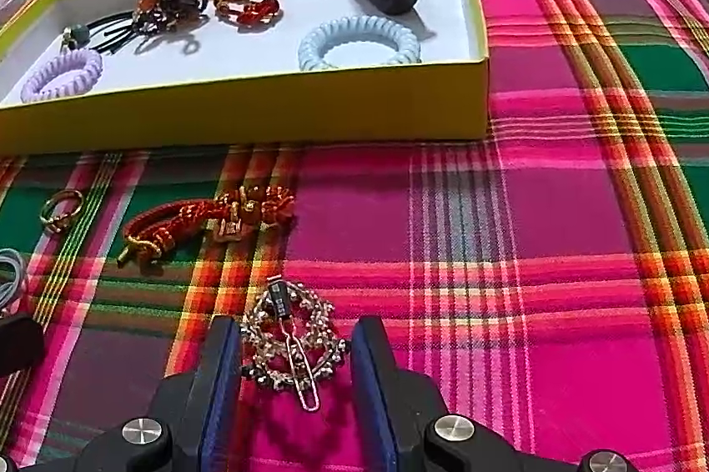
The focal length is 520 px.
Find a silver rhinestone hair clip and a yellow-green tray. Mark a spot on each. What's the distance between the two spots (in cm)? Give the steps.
Silver rhinestone hair clip: pixel (296, 345), depth ≈ 12.9 cm
Yellow-green tray: pixel (213, 124), depth ≈ 19.4 cm
Difference across the image ≈ 7.4 cm
Depth difference = 19.4 - 12.9 = 6.5 cm
Distance = √(difference across the image² + depth difference²) = √(7.4² + 6.5²) = 9.8 cm
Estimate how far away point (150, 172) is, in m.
0.205
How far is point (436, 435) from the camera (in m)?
0.076
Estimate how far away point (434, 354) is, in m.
0.130
